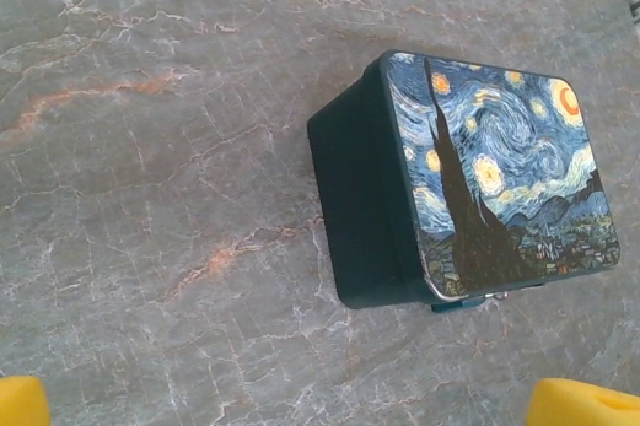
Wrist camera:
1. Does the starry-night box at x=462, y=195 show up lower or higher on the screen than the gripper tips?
higher
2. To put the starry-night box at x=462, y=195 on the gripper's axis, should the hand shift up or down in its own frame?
down
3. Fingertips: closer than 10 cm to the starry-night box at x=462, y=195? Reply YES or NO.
NO
